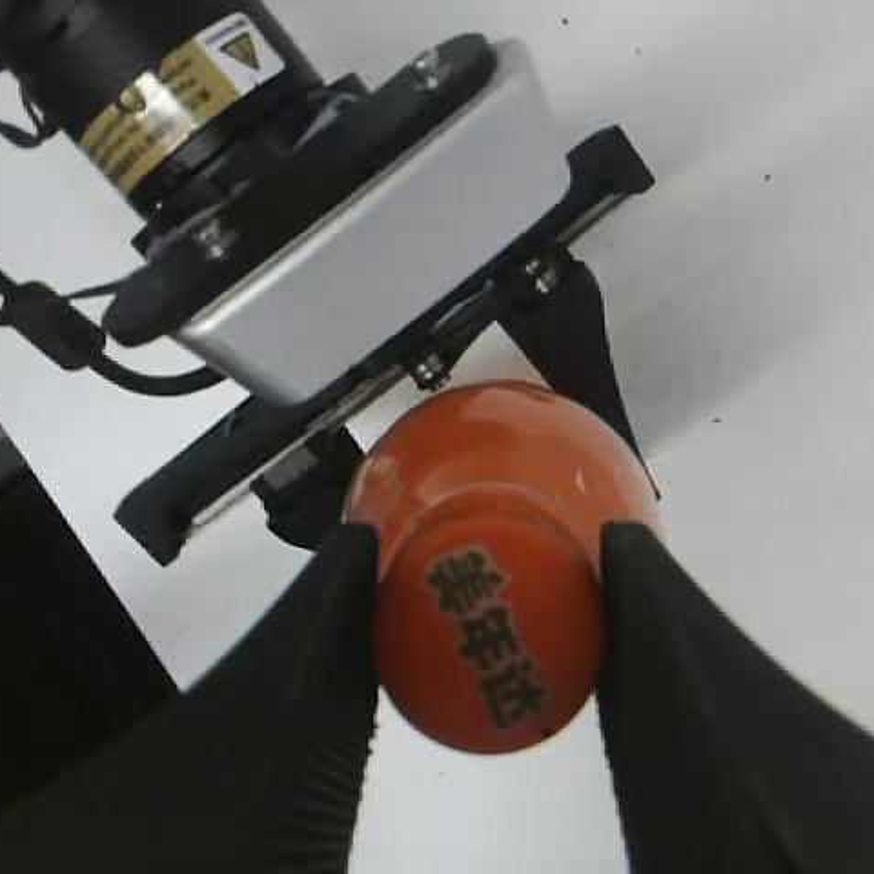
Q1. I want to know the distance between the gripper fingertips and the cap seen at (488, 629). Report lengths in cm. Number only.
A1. 1.8

